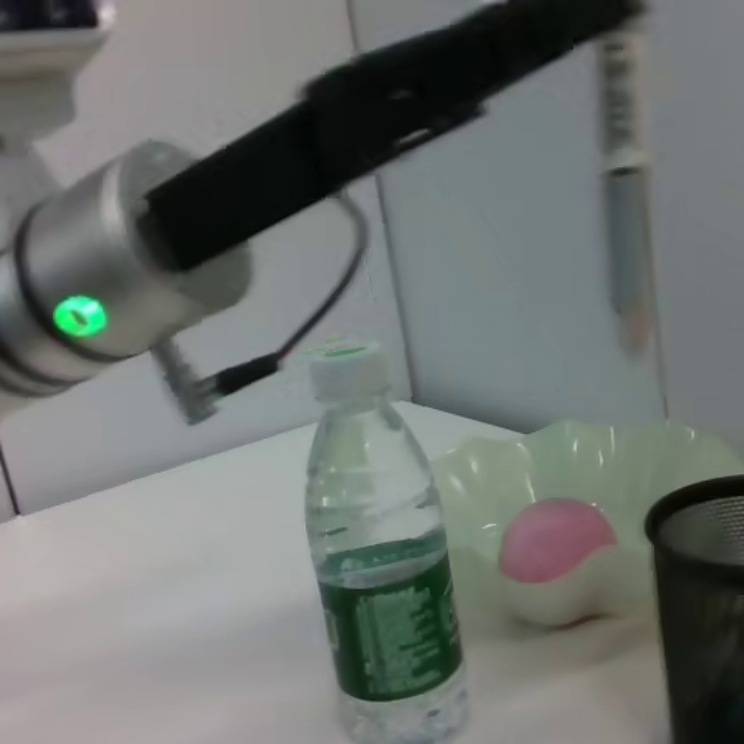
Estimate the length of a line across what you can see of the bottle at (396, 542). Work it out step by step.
Physical span: about 5.8 cm
Endpoints: (311, 557), (444, 535)
Apparent span = sqrt((444 - 311)^2 + (557 - 535)^2) = 135 px
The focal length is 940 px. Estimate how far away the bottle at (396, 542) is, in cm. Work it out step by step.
Depth = focal length * physical span / apparent span = 940 * 5.8 / 135 = 40.4 cm
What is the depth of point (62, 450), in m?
0.86
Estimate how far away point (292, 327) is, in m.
0.94
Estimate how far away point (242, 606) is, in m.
0.58
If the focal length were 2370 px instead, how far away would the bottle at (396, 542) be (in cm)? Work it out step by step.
Depth = focal length * physical span / apparent span = 2370 * 5.8 / 135 = 101.8 cm
